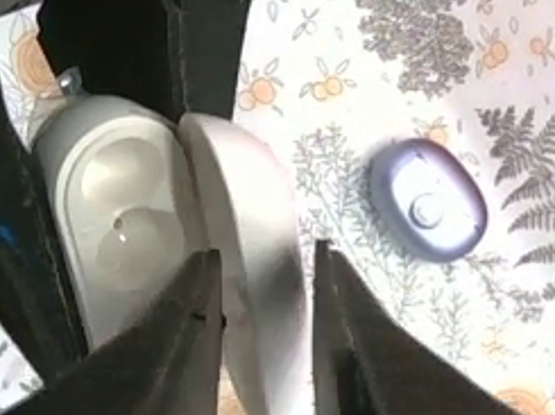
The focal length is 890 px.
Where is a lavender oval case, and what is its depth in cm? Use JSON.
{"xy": [427, 200], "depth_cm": 42.5}
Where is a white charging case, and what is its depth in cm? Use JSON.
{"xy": [146, 191], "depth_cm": 15.3}
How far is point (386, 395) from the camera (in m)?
0.085
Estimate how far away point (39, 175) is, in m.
0.147
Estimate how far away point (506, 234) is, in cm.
46.4
